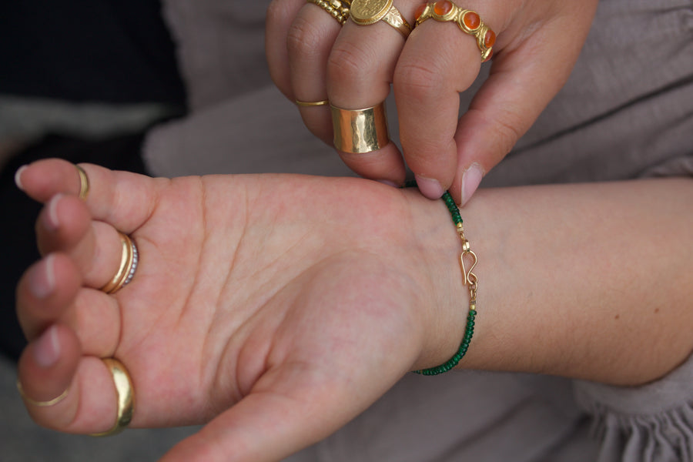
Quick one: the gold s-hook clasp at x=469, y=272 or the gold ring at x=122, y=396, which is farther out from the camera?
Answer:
It would be the gold s-hook clasp.
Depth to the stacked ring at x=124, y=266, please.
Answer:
Its depth is about 212mm.
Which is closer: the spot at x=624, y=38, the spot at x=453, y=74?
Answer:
The spot at x=453, y=74 is nearer the lens.
